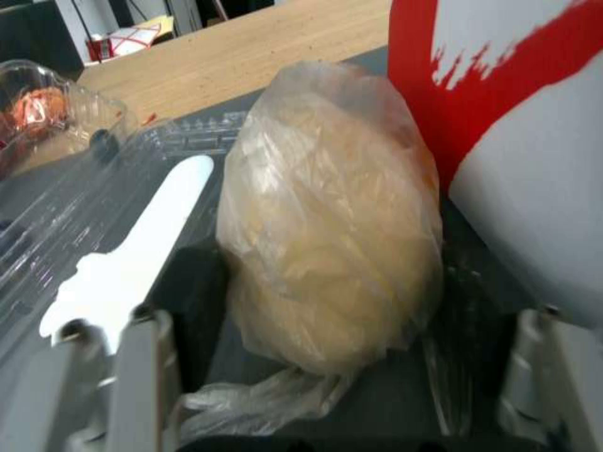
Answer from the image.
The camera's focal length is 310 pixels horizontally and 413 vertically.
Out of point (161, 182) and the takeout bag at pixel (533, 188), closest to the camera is the takeout bag at pixel (533, 188).
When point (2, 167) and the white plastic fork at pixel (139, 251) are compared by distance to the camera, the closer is the white plastic fork at pixel (139, 251).
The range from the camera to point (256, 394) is 12.1 cm.
